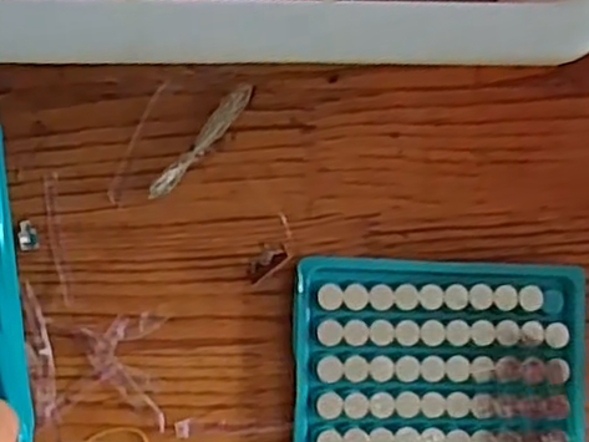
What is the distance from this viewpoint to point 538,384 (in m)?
0.39

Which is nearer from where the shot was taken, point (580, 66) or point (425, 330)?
point (425, 330)

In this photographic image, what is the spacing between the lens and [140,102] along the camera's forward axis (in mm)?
368

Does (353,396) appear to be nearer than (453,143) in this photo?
Yes

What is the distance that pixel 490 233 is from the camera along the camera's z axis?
16.14 inches

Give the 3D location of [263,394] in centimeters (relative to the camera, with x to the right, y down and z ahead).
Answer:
(-1.4, 7.7, 37.3)

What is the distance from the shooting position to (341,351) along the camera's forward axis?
1.215 feet

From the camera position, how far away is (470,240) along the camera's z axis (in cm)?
40.7

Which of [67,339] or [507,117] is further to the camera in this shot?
[507,117]

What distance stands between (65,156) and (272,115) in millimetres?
95

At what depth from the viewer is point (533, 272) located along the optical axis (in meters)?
0.40

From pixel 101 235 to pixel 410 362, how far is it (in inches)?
5.75

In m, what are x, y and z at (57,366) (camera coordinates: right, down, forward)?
(-0.101, 0.062, 0.348)

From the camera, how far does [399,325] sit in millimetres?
377

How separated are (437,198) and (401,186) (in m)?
0.02

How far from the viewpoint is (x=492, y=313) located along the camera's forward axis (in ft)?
1.28

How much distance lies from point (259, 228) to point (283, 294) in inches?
1.23

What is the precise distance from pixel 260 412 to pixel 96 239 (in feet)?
0.35

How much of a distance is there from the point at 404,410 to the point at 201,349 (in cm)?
9.2

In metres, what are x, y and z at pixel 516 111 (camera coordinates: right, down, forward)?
(0.102, -0.051, 0.418)

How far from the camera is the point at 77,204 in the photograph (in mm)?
358
